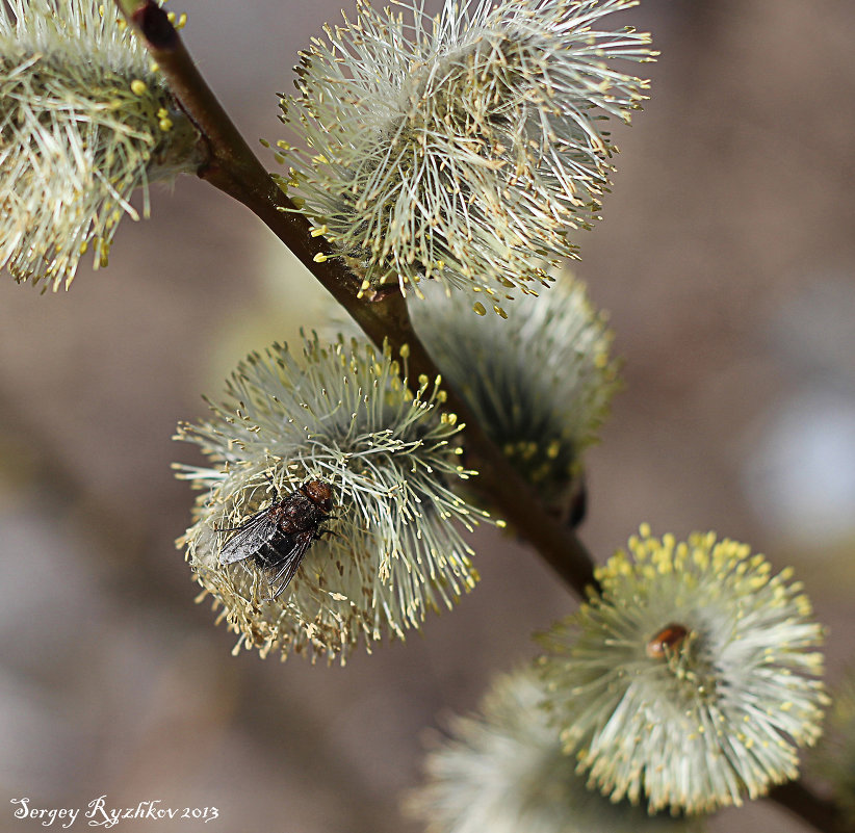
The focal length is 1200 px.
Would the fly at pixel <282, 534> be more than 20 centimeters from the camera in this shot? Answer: No
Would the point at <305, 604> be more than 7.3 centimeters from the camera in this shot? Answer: Yes
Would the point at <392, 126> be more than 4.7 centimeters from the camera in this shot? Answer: Yes
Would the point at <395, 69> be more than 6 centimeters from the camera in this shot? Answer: Yes
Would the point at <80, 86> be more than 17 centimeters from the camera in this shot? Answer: No
